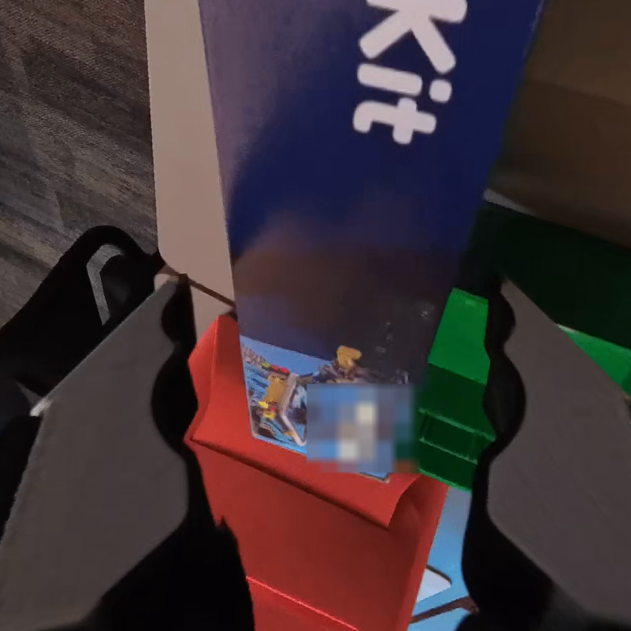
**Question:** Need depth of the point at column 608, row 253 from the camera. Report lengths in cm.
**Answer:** Measured from the camera, the point at column 608, row 253 is 32.0 centimeters away.

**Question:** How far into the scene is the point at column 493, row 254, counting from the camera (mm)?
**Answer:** The point at column 493, row 254 lies at roughly 309 millimeters from the camera.

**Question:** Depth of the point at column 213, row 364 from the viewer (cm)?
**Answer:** Seen from the camera, the point at column 213, row 364 lies at a depth of 50.3 centimeters.

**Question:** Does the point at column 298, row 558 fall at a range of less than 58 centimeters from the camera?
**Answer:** yes

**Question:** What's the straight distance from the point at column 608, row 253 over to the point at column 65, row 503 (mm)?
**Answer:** The direct distance between the point at column 608, row 253 and the point at column 65, row 503 works out to 331 millimeters.

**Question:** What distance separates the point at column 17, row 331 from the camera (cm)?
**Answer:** From the lens, the point at column 17, row 331 is about 84.2 centimeters away.

